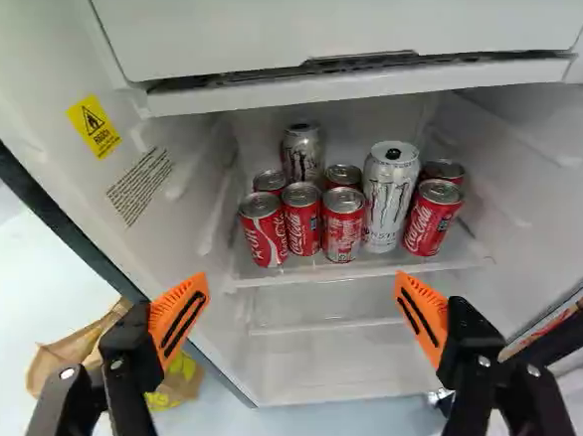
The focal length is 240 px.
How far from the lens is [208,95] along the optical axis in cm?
18.9

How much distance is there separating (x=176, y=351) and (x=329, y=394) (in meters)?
0.518

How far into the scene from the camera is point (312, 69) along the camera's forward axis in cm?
19.2

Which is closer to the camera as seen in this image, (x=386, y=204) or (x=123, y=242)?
(x=123, y=242)

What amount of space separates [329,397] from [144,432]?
1.845ft

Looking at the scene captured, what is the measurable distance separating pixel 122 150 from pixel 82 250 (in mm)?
76

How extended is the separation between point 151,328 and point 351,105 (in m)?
0.482

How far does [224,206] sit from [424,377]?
593 millimetres

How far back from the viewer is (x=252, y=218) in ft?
0.972

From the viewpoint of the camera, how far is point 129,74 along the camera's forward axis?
170mm

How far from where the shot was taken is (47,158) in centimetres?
12.6

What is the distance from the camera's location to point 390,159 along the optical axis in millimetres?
271

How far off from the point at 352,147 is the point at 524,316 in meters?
0.407

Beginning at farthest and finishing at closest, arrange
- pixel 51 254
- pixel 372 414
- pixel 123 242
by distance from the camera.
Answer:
pixel 51 254, pixel 372 414, pixel 123 242

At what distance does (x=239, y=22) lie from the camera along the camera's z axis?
0.152 meters

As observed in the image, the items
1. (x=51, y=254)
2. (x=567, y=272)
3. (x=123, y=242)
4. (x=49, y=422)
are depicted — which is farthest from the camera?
(x=51, y=254)

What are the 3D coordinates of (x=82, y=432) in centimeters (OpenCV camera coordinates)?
(-8.5, 8.7, 9.1)

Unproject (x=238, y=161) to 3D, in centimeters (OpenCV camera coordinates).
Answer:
(-10.5, -11.2, 48.2)

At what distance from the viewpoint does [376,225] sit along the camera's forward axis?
1.046ft

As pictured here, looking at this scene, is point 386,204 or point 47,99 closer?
point 47,99

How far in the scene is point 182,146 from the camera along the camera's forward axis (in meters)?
0.268

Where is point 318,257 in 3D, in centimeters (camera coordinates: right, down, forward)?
(4.2, 6.1, 35.5)
